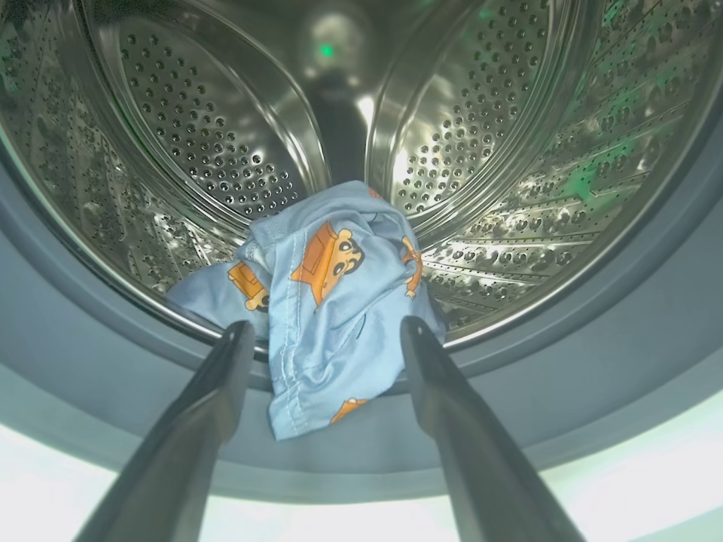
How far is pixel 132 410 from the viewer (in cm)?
13.4

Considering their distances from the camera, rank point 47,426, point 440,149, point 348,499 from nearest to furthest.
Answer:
point 47,426 → point 348,499 → point 440,149

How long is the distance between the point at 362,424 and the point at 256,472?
0.169ft

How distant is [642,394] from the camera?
14.9cm

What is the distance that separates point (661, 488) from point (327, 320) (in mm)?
178

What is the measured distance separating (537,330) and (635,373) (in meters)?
0.047

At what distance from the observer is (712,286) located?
0.141 m

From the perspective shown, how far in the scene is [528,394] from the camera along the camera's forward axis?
6.87 inches

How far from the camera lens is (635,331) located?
160 mm

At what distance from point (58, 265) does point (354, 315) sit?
126 millimetres

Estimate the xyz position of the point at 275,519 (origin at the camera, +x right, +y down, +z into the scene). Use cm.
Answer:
(-3.8, 11.0, 16.1)

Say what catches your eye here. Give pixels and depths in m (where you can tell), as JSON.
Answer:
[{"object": "perforated steel drum", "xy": [535, 135]}, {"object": "grey rubber lip", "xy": [579, 354], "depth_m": 0.173}]

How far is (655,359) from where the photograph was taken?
0.149 m

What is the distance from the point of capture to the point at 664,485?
177 millimetres

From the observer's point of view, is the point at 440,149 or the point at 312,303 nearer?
the point at 312,303

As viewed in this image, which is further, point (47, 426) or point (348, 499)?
point (348, 499)

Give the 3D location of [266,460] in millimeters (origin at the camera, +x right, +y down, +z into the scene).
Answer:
(-41, 82, 158)

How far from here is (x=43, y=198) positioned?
13.5 cm
